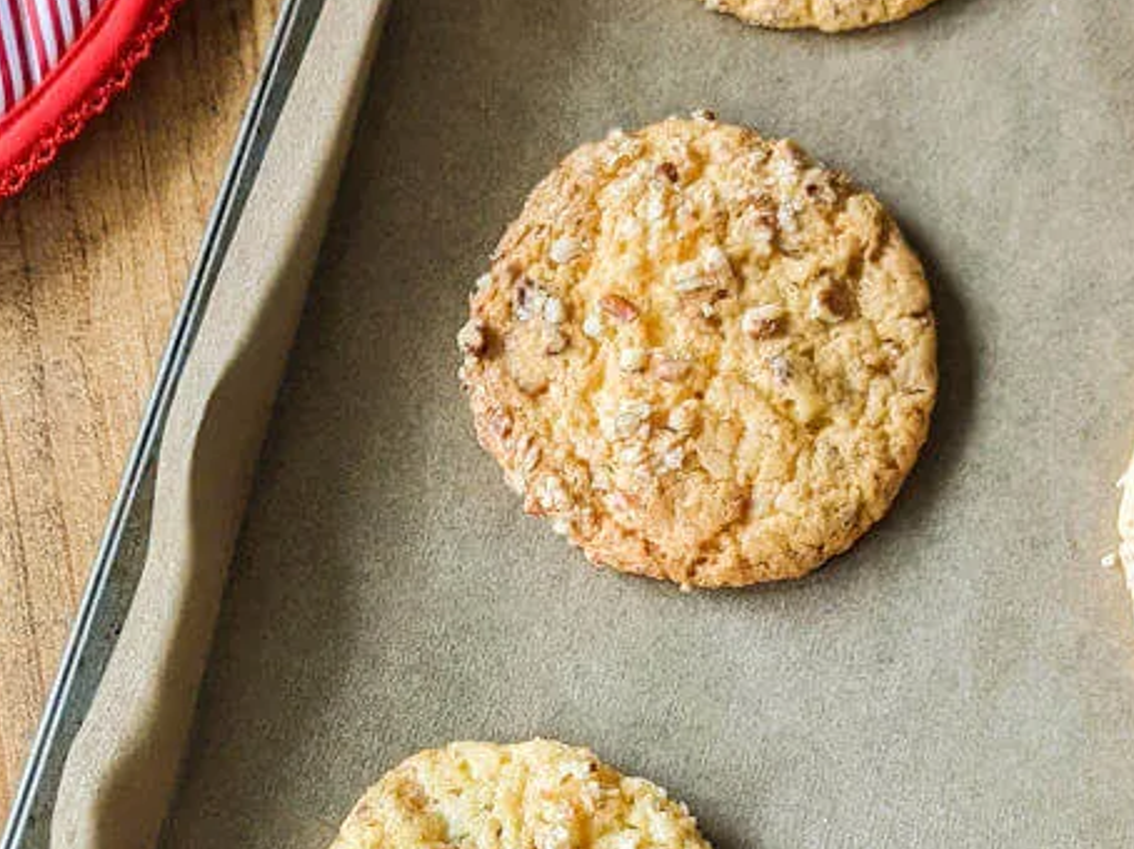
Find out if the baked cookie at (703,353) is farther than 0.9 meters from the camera No
